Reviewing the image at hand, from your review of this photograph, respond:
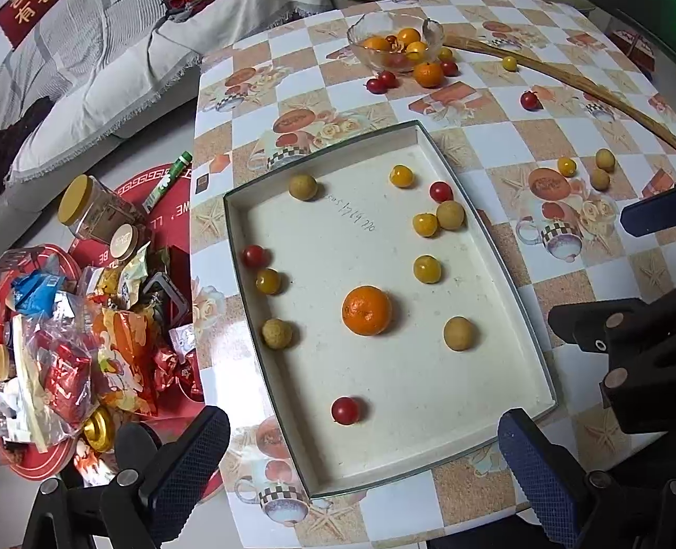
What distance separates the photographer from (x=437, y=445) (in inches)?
8.94

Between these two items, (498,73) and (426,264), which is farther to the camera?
(498,73)

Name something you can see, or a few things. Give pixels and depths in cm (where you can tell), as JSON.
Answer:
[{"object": "yellow-lidded jar", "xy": [81, 209]}, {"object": "yellow tomato", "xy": [566, 166], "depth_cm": 26.9}, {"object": "lone red tomato", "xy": [530, 99], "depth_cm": 30.1}, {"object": "tangerine", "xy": [367, 310], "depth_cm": 24.0}, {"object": "long curved wooden stick", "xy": [595, 89], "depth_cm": 30.1}, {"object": "glass bowl", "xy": [353, 42]}]

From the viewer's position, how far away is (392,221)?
0.29 metres

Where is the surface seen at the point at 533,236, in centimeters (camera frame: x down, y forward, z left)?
(-4.2, 26.8, -18.5)

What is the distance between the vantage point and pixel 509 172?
0.961 ft

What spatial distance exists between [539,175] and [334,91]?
0.27 m

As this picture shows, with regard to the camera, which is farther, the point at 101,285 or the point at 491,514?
the point at 101,285

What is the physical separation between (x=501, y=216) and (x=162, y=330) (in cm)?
50.5

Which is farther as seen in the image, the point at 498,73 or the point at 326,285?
the point at 498,73

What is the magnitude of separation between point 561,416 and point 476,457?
0.09 meters

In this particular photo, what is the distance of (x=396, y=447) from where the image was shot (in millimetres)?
233

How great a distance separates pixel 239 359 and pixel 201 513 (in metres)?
0.89

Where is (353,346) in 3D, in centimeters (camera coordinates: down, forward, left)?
(6.0, 26.6, -1.3)

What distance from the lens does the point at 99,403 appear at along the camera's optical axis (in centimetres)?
43.1

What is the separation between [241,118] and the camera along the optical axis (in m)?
0.39

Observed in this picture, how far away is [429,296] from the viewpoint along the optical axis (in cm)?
26.6

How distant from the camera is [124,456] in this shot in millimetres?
309
